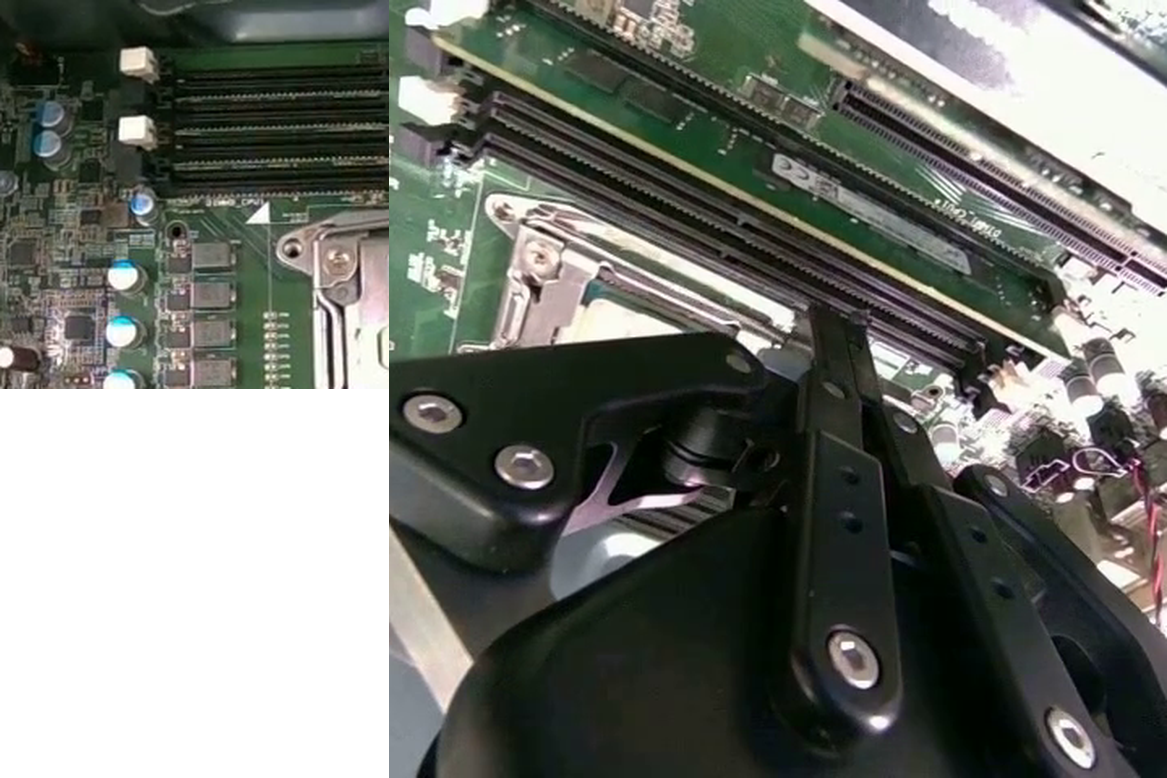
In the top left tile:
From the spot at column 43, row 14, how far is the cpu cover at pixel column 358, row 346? around 124 millimeters
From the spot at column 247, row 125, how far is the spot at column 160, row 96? around 25 millimeters
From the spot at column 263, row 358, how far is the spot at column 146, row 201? around 52 millimeters
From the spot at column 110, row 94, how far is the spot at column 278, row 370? around 93 millimeters
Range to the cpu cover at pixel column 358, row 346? around 174 millimeters
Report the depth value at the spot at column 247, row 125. around 202 millimeters
